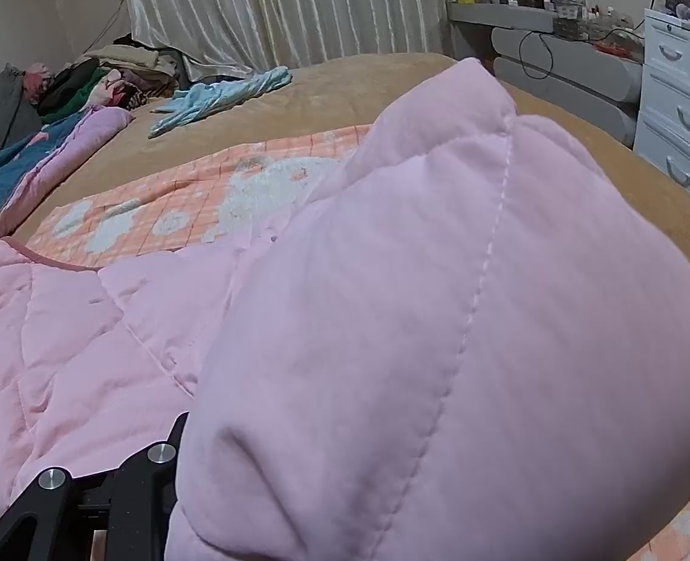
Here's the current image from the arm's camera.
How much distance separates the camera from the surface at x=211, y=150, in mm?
700
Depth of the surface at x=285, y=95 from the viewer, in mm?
977
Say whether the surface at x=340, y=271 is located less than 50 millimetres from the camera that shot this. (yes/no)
no
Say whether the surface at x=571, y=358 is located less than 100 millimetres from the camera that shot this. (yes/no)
yes
